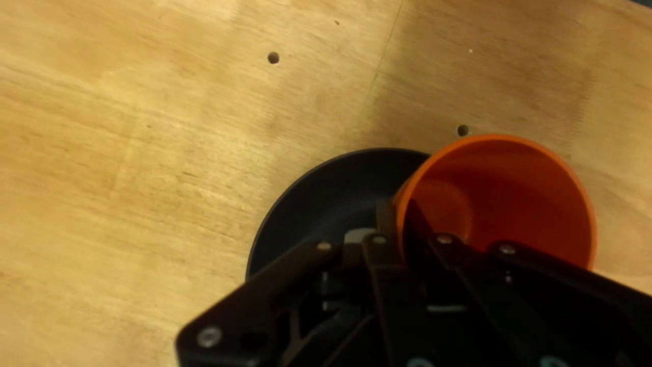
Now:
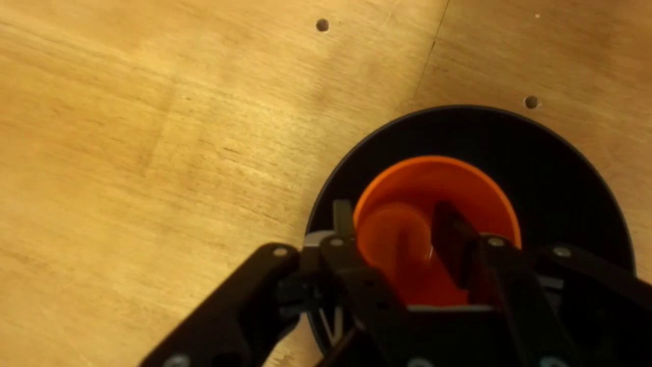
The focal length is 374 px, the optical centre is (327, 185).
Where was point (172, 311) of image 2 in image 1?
[139, 320]
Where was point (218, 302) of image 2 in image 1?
on the gripper
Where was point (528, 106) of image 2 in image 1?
[460, 134]
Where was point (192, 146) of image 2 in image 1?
[153, 170]
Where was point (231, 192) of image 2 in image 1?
[190, 213]
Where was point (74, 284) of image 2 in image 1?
[47, 296]
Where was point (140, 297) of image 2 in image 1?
[109, 308]
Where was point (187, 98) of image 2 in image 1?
[148, 125]
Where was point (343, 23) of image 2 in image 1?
[292, 56]
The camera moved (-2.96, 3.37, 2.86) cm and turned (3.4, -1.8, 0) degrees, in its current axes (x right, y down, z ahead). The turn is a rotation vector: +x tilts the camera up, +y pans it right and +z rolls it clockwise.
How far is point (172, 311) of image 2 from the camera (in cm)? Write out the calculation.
Match in image 1: (139, 320)
Lens distortion: small
With the camera's turn undone = (139, 320) rotated by (-3.4, 1.8, 0) degrees = (149, 343)
Parallax in y = 343 - 311 = 32 px
Pixels from centre = 343 - 185 = 158 px
Depth = (focal length * move down - pixels from centre * move ahead) / parallax = (374 * 3.37 - 158 * 2.86) / 32 = (1260.38 - 451.88) / 32 = 808.5 / 32 = 25.3 cm
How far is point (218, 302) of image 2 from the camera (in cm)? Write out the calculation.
Match in image 1: it moves with the camera, so can't triangulate
Depth ≈ 9.4 cm
